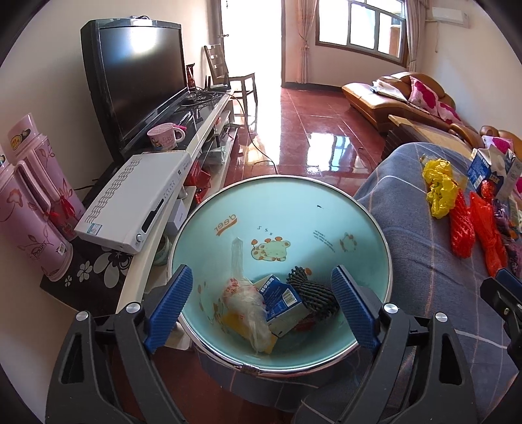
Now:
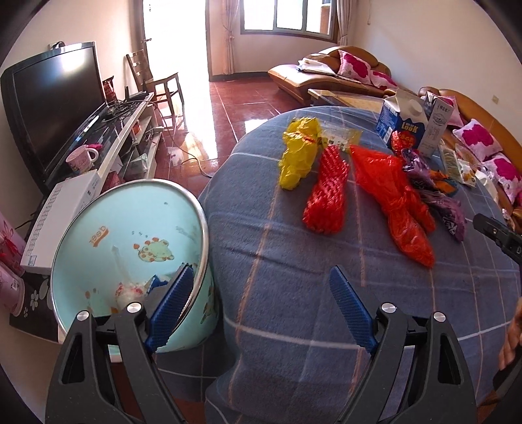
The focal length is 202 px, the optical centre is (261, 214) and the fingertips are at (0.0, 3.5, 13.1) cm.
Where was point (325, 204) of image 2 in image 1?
[468, 236]
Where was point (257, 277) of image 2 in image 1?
[434, 284]
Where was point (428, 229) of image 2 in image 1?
[503, 265]
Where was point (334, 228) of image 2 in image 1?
[467, 254]
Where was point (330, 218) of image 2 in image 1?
[467, 246]
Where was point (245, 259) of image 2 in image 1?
[426, 270]
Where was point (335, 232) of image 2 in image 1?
[466, 257]
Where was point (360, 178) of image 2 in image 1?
[472, 218]
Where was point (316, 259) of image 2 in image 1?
[458, 275]
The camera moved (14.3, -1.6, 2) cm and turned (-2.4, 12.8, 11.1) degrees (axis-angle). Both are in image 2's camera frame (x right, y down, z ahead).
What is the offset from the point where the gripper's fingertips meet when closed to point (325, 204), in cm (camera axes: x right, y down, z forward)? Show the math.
Same point in image 1: (468, 236)
Lens distortion: too large to triangulate
Estimated depth ≈ 15.7 cm
Right of the camera ≈ 5.2 cm
Down from the camera ≈ -0.8 cm
From the fingertips = (right, down, depth) − fingertips = (5.2, -0.8, 15.7) − (0.0, 3.5, 13.1) = (5.2, -4.3, 2.6) cm
Would closing now pinch that exact spot? no
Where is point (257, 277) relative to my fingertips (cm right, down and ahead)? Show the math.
Same point in image 1: (434, 284)
Lens distortion: too large to triangulate
Estimated depth ≈ 14.4 cm
Right of the camera = (x − centre x) × depth / focal length = (257 − 261) × 14.4 / 202 = -0.3 cm
Down from the camera = (y − centre y) × depth / focal length = (277 − 214) × 14.4 / 202 = 4.5 cm
From the fingertips = (right, down, depth) − fingertips = (-0.3, 4.5, 14.4) − (0.0, 3.5, 13.1) = (-0.3, 1.0, 1.3) cm
Would closing now pinch that exact spot? maybe
